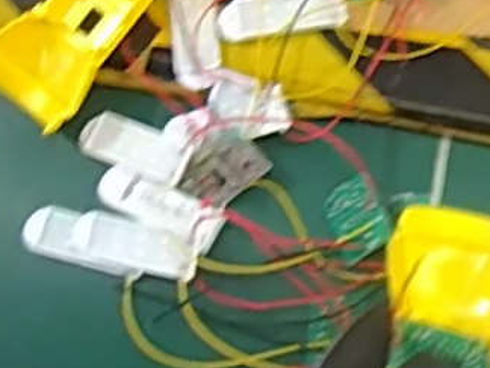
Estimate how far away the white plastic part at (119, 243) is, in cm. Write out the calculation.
Edges: (24, 222), (195, 266)
Physical size ≈ 7.8 cm
Size in the image = sqrt((195 - 24)^2 + (266 - 222)^2) = 177 px
Focal length ≈ 860 px
Distance from the camera = focal length * physical size / size in the image = 860 * 7.8 / 177 = 37.9 cm
